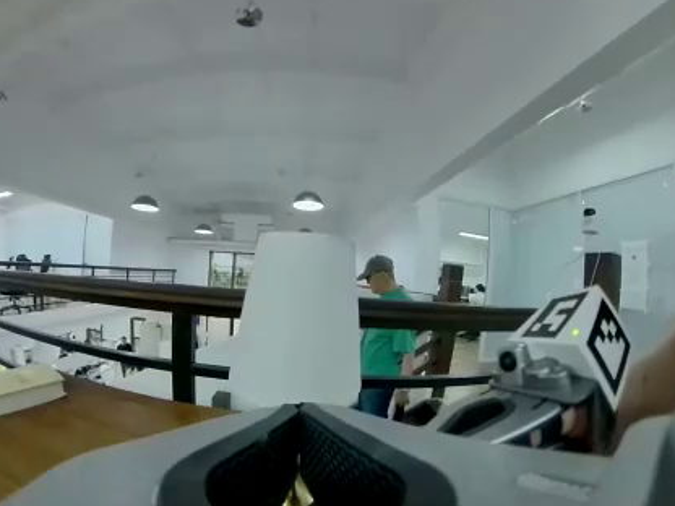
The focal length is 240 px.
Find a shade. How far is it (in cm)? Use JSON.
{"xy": [297, 344], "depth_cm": 23.7}
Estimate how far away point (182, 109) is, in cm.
306.1
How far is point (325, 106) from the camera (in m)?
3.099
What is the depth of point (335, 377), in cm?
24.2
